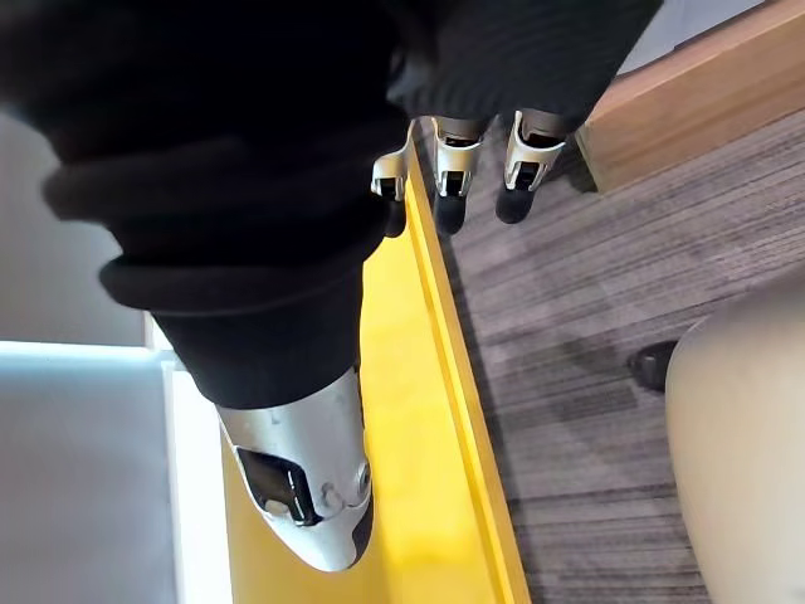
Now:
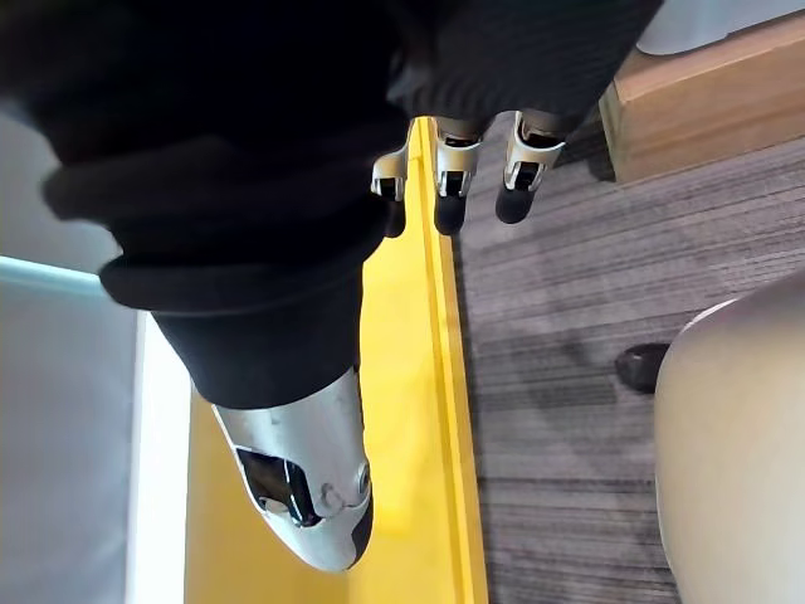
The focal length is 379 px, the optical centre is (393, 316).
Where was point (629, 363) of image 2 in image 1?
[643, 364]
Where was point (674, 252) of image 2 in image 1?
[667, 250]
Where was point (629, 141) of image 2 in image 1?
[603, 154]
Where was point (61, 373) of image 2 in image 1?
[96, 447]
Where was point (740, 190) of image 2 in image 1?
[721, 182]
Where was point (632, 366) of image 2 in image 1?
[646, 368]
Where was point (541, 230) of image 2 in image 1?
[534, 247]
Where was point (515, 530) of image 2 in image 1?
[557, 549]
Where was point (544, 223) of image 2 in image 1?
[535, 239]
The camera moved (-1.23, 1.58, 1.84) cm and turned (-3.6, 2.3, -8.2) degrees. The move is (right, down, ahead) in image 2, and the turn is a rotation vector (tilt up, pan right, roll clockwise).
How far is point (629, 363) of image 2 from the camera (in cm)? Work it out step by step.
In image 1: (643, 364)
Lens distortion: small
With the camera's turn undone = (643, 364) rotated by (3.6, -2.3, 8.2) degrees = (612, 372)
Disparity in x = 612 - 629 = -17 px
Pixels from centre = 612 - 393 = 219 px
Depth = (focal length * move right - pixels from centre * move ahead) / disparity = (379 * (-1.23) - 219 * 1.84) / (-17) = (-466.17 - 402.96) / (-17) = -869.13 / (-17) = 51.1 cm
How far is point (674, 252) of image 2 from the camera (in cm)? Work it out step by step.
In image 1: (667, 250)
Lens distortion: small
With the camera's turn undone = (667, 250) rotated by (3.6, -2.3, 8.2) degrees = (655, 266)
Disparity in x = 655 - 674 = -19 px
Pixels from centre = 655 - 393 = 262 px
Depth = (focal length * move right - pixels from centre * move ahead) / disparity = (379 * (-1.23) - 262 * 1.84) / (-19) = (-466.17 - 482.08) / (-19) = -948.25 / (-19) = 49.9 cm
